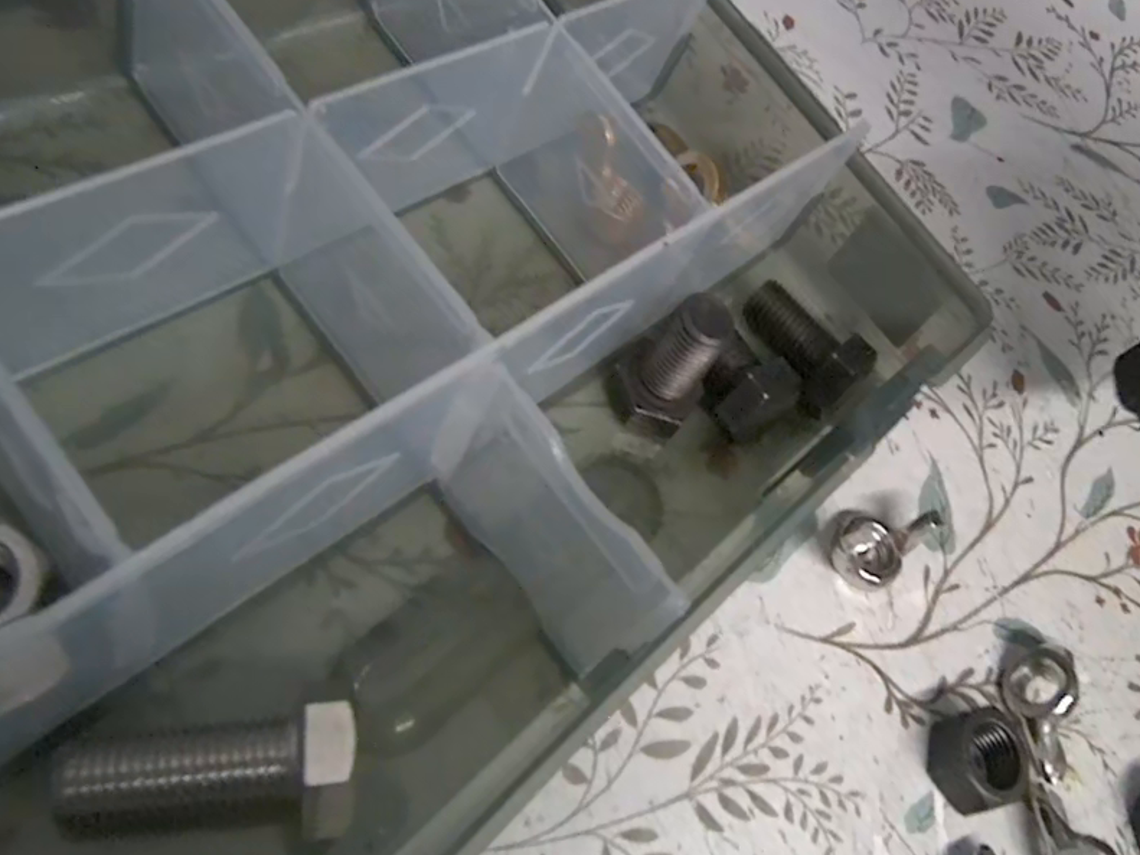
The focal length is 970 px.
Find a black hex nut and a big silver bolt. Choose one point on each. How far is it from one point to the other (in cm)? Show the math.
Black hex nut: at (980, 754), depth ≈ 26.3 cm
Big silver bolt: at (153, 779), depth ≈ 16.9 cm
Difference in the image plane ≈ 17.6 cm
Depth difference = 26.3 - 16.9 = 9.4 cm
Straight-line distance = sqrt(difference in the image plane^2 + depth difference^2) = sqrt(17.6^2 + 9.4^2) = 20.0 cm
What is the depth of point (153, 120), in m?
0.248
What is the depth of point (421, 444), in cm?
20.2
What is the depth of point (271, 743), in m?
0.176
